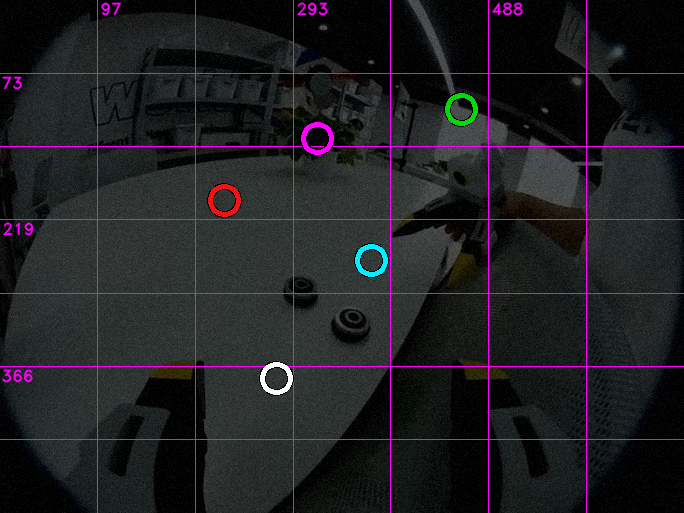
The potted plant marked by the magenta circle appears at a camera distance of 808 mm.
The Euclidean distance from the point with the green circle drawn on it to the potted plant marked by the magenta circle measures 5530 mm.
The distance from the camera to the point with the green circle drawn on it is 4036 mm.
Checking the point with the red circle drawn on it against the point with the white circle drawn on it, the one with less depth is the point with the white circle drawn on it.
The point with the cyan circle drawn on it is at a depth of 401 mm.
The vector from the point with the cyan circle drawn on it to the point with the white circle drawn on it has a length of 271 mm.
